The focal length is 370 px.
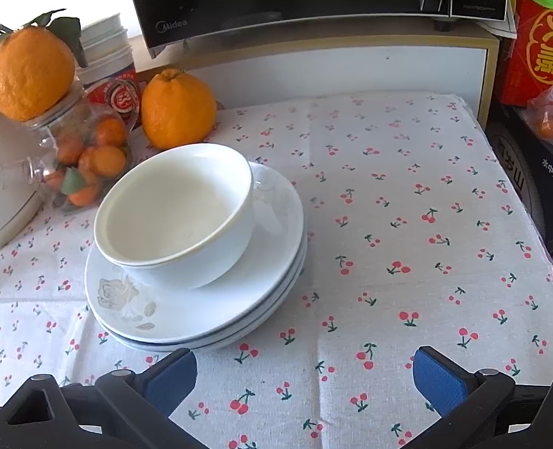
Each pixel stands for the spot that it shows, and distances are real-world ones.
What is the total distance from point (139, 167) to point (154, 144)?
164 millimetres

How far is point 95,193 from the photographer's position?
1.272ft

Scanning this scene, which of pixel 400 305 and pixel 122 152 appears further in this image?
pixel 122 152

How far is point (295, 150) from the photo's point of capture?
15.80 inches

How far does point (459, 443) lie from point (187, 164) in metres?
0.262

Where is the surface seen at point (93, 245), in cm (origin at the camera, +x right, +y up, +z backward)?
(-15.3, -1.5, -28.3)

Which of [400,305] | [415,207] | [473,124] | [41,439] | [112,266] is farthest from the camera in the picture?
[473,124]

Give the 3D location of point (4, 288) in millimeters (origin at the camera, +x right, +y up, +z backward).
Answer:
(-312, -62, -333)

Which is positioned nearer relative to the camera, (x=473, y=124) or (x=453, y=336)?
(x=453, y=336)

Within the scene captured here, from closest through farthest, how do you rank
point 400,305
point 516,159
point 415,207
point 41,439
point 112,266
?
1. point 41,439
2. point 400,305
3. point 112,266
4. point 415,207
5. point 516,159

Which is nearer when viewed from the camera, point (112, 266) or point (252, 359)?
point (252, 359)

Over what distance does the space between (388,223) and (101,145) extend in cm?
32.2

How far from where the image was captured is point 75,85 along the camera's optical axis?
345mm

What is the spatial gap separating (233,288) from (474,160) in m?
0.276

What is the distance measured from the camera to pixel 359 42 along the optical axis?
1.450 feet

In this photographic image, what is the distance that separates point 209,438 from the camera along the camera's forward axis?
201mm

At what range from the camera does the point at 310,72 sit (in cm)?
47.7

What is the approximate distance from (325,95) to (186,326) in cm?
37.9

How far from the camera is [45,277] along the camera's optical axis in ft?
1.082

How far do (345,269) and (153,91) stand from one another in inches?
11.55

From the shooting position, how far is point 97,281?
262mm

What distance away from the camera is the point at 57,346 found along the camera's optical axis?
267 mm

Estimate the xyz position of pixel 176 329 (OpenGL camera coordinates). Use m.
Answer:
(-0.066, -0.067, -0.229)
